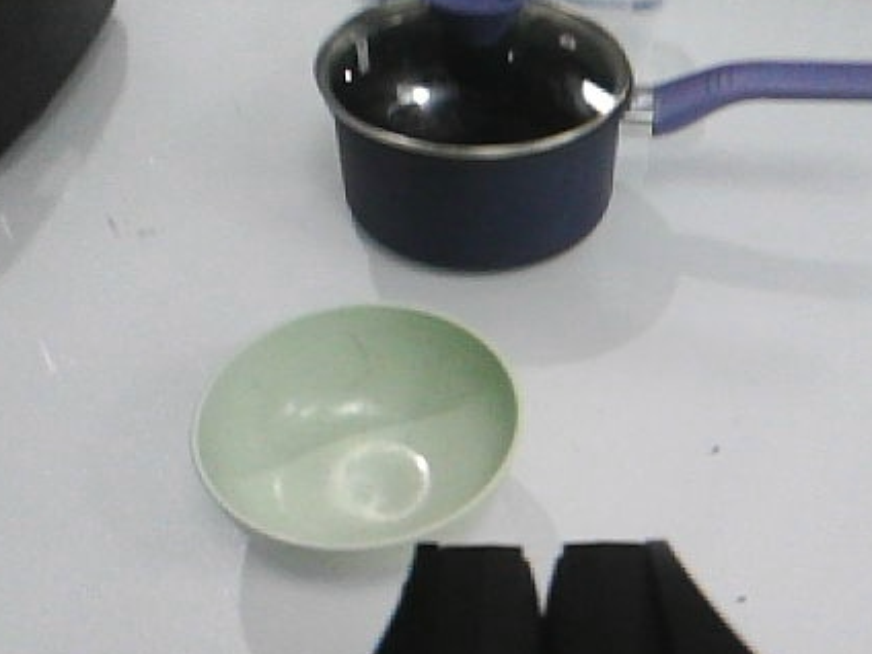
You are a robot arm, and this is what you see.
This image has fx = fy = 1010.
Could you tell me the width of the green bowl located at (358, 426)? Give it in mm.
135 mm

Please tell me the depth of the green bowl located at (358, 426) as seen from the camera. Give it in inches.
19.4 in

